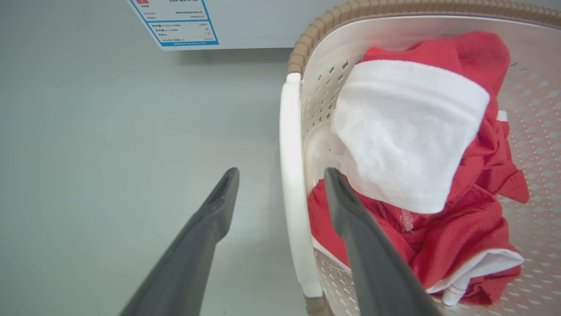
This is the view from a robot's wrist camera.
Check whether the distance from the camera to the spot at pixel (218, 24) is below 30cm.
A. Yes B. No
A
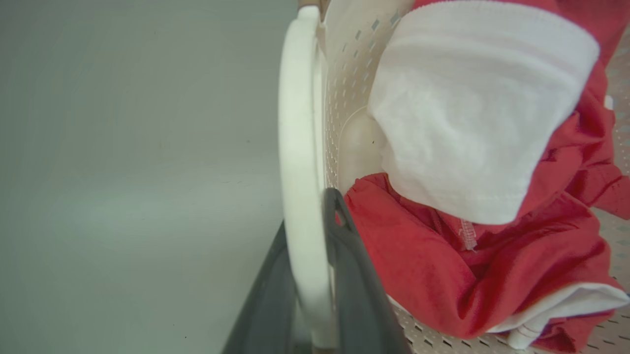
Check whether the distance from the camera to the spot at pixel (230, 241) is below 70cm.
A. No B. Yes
B
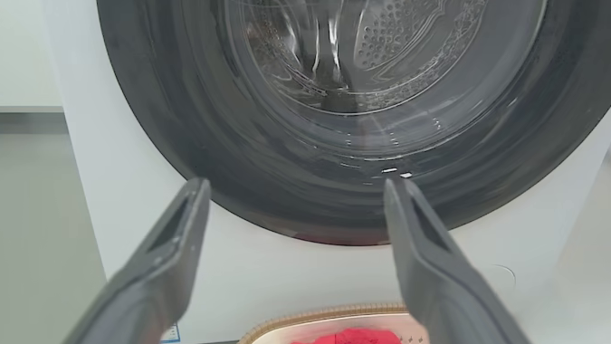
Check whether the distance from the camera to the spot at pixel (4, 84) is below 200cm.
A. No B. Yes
B
